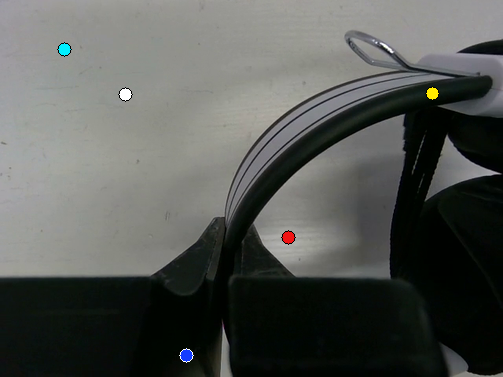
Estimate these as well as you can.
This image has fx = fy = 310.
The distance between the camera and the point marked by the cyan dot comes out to twenty-two centimetres.
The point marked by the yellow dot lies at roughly nine centimetres from the camera.
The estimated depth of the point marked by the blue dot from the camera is six centimetres.
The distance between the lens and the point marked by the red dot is twenty-four centimetres.
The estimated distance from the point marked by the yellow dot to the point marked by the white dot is twenty centimetres.
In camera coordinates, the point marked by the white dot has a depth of twenty-two centimetres.
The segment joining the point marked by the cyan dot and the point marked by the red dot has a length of twenty-one centimetres.
